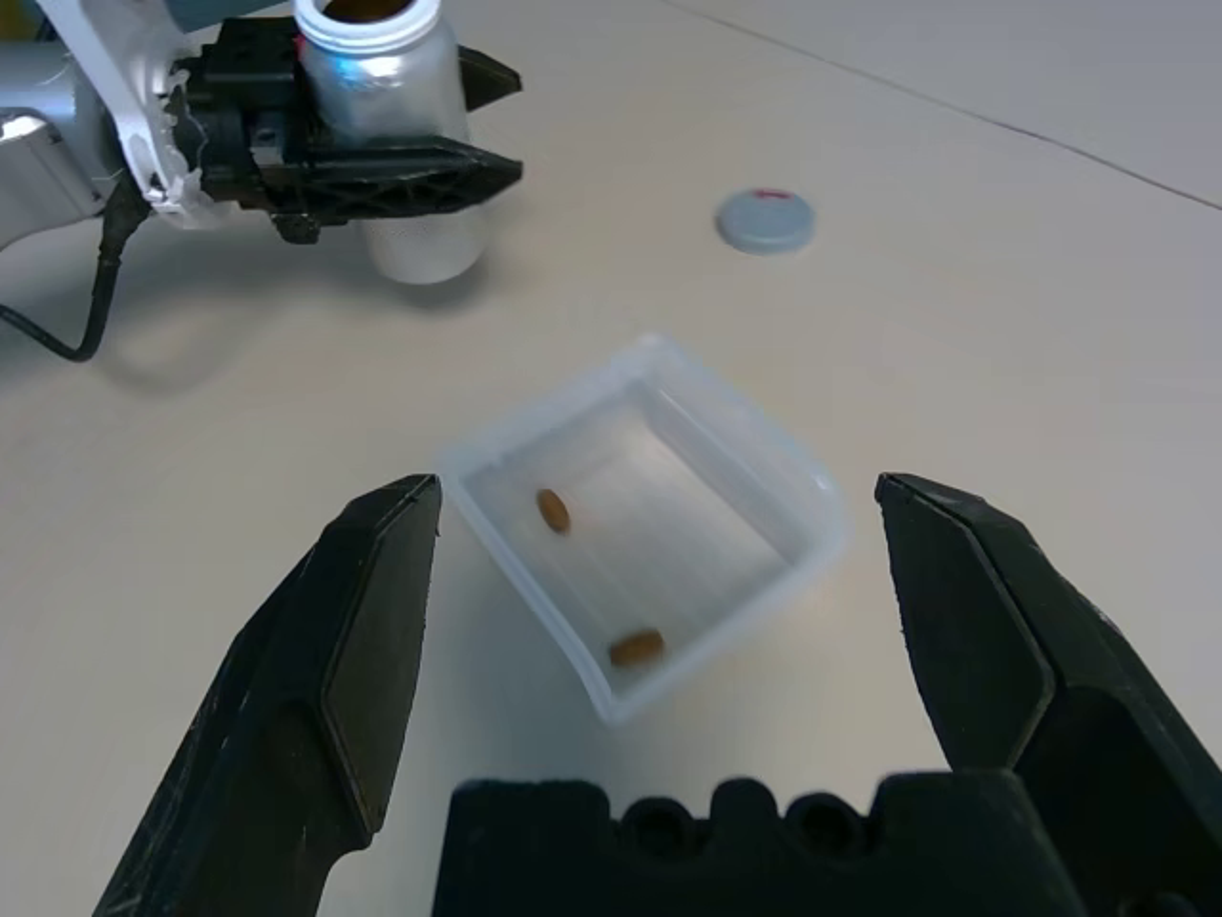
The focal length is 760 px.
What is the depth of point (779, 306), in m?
0.356
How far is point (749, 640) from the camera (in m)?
0.251
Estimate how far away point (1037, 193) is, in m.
0.398
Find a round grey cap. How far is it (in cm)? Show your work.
Position in the image: (764, 224)
Endpoints: (715, 221), (814, 221)
Size in the image = 814 - 715 = 99 px
Actual size ≈ 5.1 cm
Distance from the camera = focal length × actual size / size in the image = 760 × 5.1 / 99 = 39.2 cm
